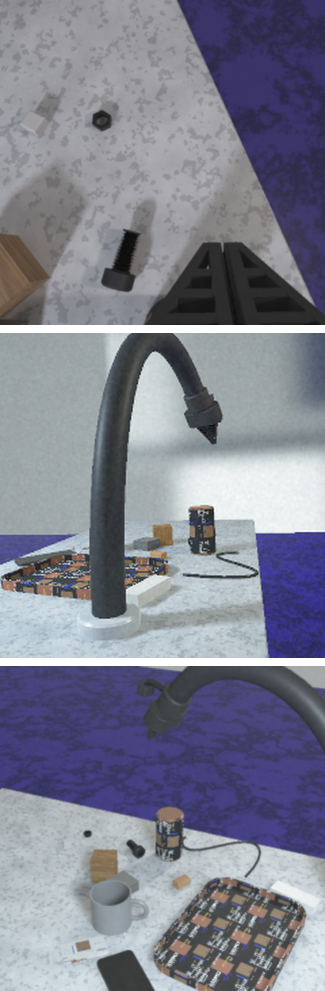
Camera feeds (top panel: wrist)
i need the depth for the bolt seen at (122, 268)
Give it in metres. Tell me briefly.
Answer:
Close to 0.353 m.
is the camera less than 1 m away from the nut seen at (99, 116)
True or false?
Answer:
True
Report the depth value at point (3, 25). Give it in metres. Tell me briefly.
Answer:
Estimated at 0.445 m.
